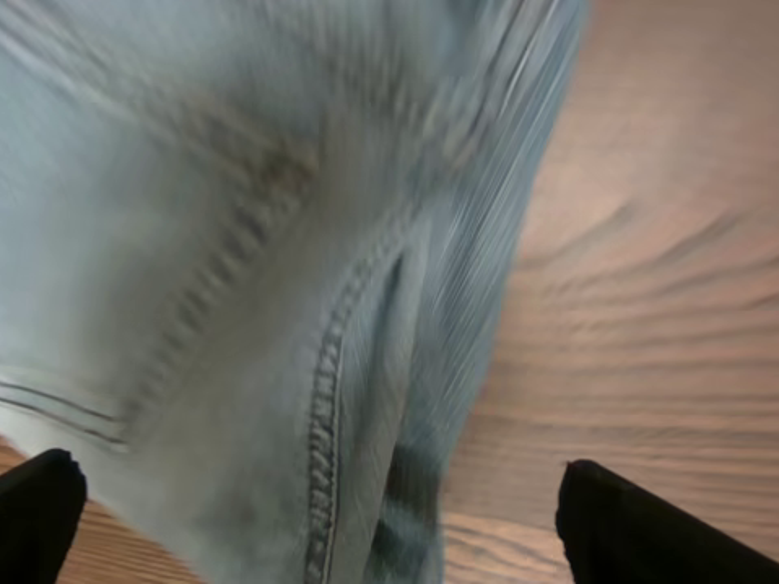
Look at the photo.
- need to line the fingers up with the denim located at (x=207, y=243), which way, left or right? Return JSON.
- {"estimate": "left"}
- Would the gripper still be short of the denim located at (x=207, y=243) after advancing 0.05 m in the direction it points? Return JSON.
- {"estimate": true}
